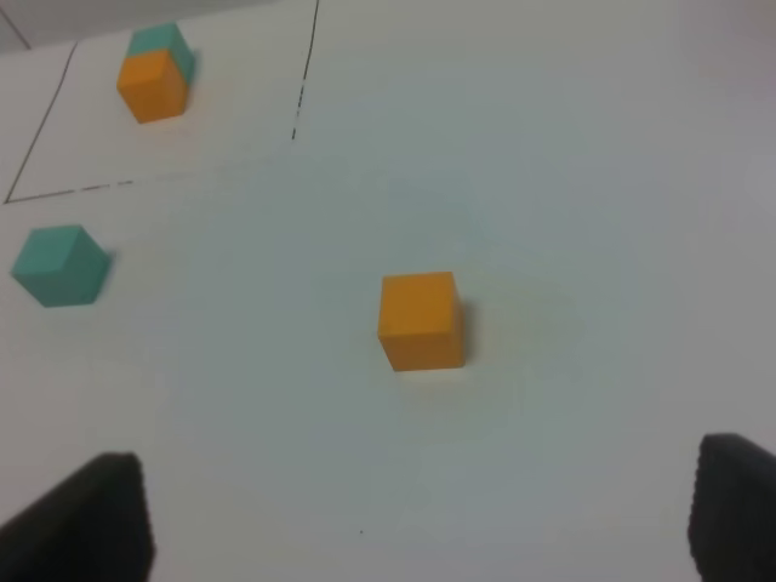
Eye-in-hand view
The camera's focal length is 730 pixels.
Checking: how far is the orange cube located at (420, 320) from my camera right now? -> roughly 37.6 cm
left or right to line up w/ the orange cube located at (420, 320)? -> right
